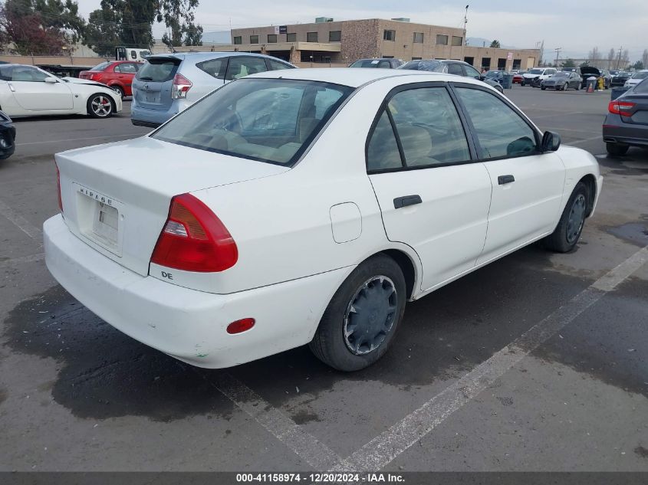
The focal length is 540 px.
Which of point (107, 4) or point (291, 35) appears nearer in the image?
point (107, 4)

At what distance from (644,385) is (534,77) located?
48295mm

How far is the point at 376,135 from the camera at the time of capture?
306cm

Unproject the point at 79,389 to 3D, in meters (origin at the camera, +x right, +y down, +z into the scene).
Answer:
(-1.32, 0.80, 2.93)

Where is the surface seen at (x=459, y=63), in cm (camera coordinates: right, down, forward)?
(496, -656, 1981)

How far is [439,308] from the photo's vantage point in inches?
160

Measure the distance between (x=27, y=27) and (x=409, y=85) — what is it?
5176 centimetres

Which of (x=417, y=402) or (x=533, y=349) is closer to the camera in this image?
(x=417, y=402)

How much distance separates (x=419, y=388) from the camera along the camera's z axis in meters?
3.03

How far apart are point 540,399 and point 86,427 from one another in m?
2.36

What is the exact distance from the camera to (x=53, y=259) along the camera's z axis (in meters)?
3.14

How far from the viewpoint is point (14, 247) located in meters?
4.97

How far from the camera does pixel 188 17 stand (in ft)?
229

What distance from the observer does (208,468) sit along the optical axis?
2.39m

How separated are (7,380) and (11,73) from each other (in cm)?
1237

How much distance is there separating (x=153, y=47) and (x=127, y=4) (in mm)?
9812

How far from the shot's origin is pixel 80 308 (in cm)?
387

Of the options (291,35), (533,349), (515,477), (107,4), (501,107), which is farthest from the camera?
(291,35)

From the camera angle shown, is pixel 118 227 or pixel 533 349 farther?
pixel 533 349

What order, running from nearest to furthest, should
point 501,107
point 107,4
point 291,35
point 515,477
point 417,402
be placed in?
point 515,477
point 417,402
point 501,107
point 107,4
point 291,35

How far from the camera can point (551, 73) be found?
1750 inches

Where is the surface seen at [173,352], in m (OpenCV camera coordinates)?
(-0.68, 0.49, 2.44)

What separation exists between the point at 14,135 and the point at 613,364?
331 inches
